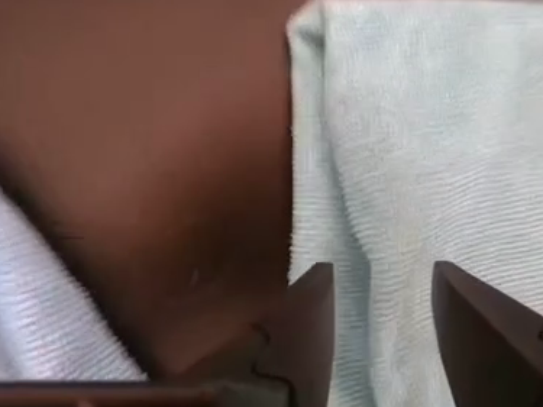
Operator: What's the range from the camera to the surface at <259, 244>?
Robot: around 15.6 cm
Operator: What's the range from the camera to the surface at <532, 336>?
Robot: around 6.4 cm
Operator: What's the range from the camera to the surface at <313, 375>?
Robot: around 7.3 cm
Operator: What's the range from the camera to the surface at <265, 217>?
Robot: around 15.6 cm
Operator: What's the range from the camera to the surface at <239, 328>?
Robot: around 15.7 cm
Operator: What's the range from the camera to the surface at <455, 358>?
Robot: around 8.5 cm
